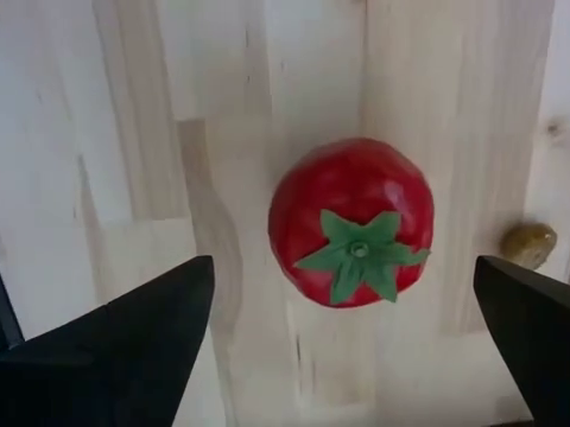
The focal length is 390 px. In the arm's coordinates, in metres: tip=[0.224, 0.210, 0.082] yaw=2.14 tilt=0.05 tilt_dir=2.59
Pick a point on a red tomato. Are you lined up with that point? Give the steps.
Red tomato: at (353, 237)
Going straight down, the gripper lands at: (343, 235)
Gap right in the picture ≈ 0.003 m
Gap up in the picture ≈ -0.001 m
Picture right, in the arm's axes = (cos(yaw), sin(yaw)) = (cos(2.14), sin(2.14)) = (-0.539, 0.842)
Picture up, in the arm's axes = (-sin(yaw), cos(yaw)) = (-0.842, -0.539)
Move = gap right * picture right + gap up * picture up = 0.003 * (-0.539, 0.842) + (-0.001) * (-0.842, -0.539) = (-0.001, 0.003) m
Goal = tip + move = (0.224, 0.210) + (-0.001, 0.003) = (0.223, 0.213) m
Distance to move = sqrt((-0.001)^2 + 0.003^2) = 0.003 m
Lined up (within 0.02 m)? 0.003 < 0.02, so yes
